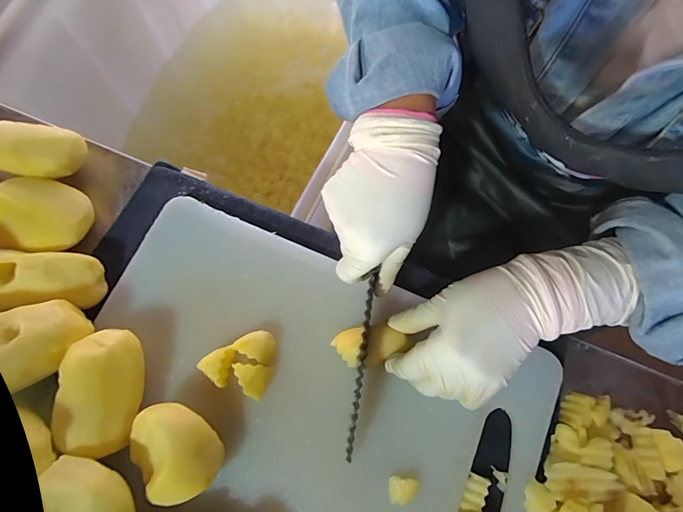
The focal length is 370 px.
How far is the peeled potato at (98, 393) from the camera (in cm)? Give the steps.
Edges: (109, 329), (89, 457)
Physical span: about 10.1 cm
Span in pixels = sqrt((109 - 89)^2 + (457 - 329)^2) = 130 px
Distance from the camera = focal length * physical span / span in pixels = 370 * 10.1 / 130 = 28.7 cm
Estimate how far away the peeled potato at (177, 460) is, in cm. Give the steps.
Edges: (176, 402), (176, 505)
Physical span: about 7.7 cm
Span in pixels = 505 - 402 = 103 px
Distance from the camera = focal length * physical span / span in pixels = 370 * 7.7 / 103 = 27.7 cm
